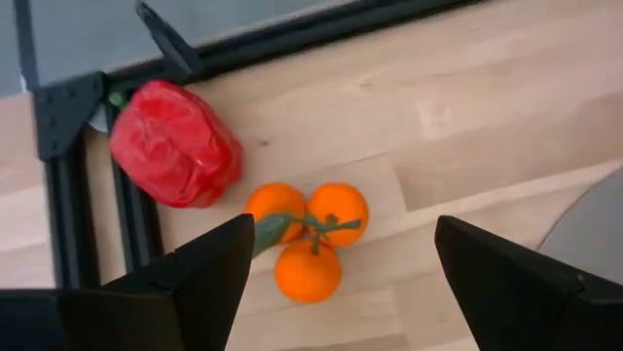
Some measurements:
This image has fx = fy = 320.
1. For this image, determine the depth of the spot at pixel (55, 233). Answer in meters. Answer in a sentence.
Measured from the camera, the spot at pixel (55, 233) is 0.248 metres away.
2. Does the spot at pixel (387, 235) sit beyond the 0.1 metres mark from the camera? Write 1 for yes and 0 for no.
1
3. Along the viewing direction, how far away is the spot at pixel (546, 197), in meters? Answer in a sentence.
In camera coordinates, the spot at pixel (546, 197) has a depth of 0.239 metres.
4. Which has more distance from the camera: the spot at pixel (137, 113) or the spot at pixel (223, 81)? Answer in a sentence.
Comparing the spot at pixel (137, 113) and the spot at pixel (223, 81), the more distant object is the spot at pixel (223, 81).
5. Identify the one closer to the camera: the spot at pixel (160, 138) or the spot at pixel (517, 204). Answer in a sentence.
Comparing the spot at pixel (160, 138) and the spot at pixel (517, 204), the smaller distance from the camera belongs to the spot at pixel (160, 138).
